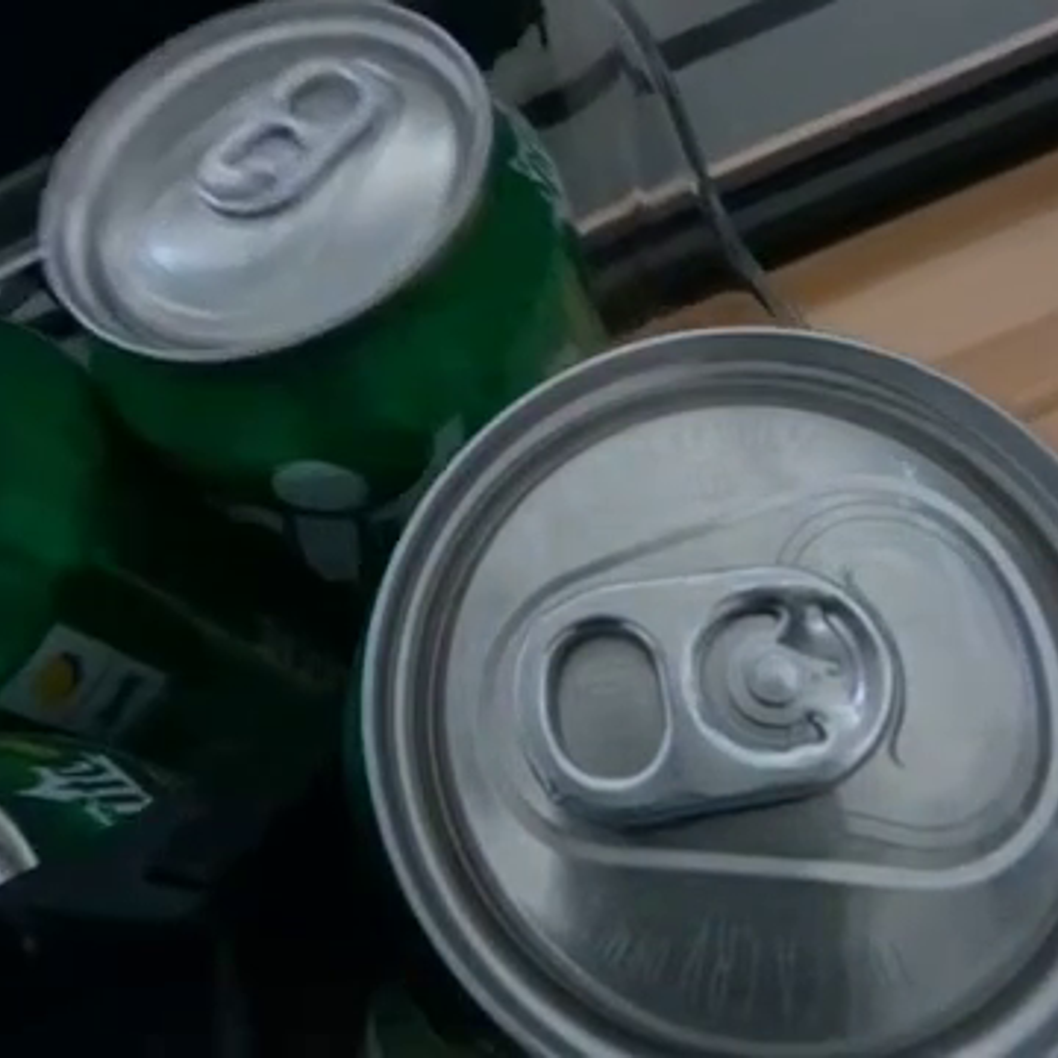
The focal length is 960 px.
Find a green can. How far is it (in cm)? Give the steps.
Pixel: (310, 248)
Edge pixels: (145, 437), (483, 82)
Span in the image = √((483 − 145)² + (437 − 82)²) = 490 px
Physical span ≈ 5.5 cm
Depth = focal length × physical span ÷ span in the image = 960 × 5.5 ÷ 490 = 10.8 cm
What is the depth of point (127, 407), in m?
0.107
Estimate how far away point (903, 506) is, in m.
0.075
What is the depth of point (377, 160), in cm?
10.7
